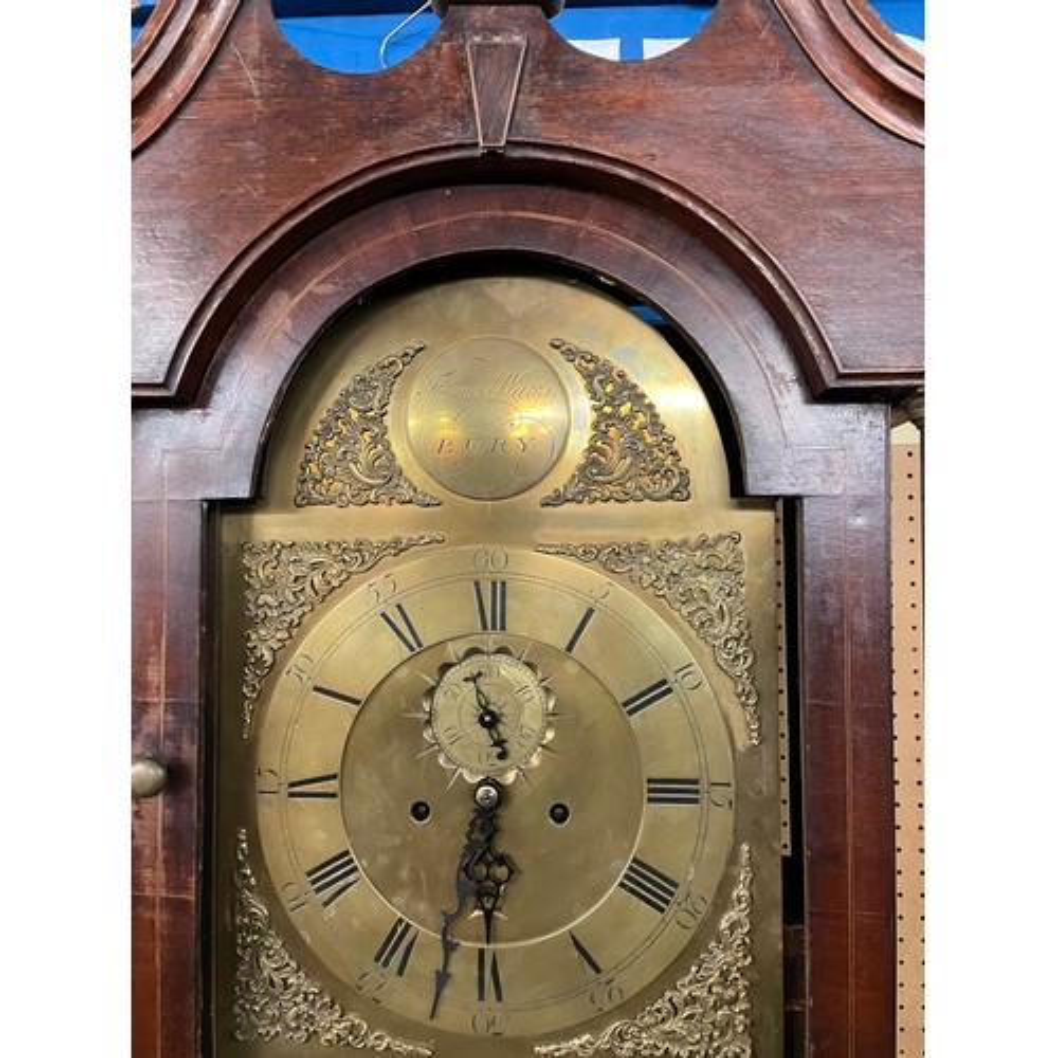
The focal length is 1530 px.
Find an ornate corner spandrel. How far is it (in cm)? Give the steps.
Position in the image: (692, 597)
Edge pixels: (635, 540), (760, 728)
Apparent span = sqrt((760 - 635)**2 + (728 - 540)**2) = 226 px
Physical span ~ 12.1 cm
Depth = focal length * physical span / apparent span = 1530 * 12.1 / 226 = 81.9 cm
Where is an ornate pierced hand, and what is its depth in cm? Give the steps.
Position in the image: (475, 879)
Edge pixels: (432, 1018), (498, 788)
Apparent span = sqrt((498 - 432)**2 + (1018 - 788)**2) = 239 px
Physical span ~ 12.8 cm
Depth = focal length * physical span / apparent span = 1530 * 12.8 / 239 = 81.9 cm
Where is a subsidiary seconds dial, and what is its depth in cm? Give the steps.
Position in the image: (489, 714)
Edge pixels: (489, 650), (489, 777)
Apparent span = 777 - 650 = 127 px
Physical span ~ 6.8 cm
Depth = focal length * physical span / apparent span = 1530 * 6.8 / 127 = 81.9 cm
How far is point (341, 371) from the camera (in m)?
0.845
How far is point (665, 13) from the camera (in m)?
1.070
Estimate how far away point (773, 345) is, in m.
0.803
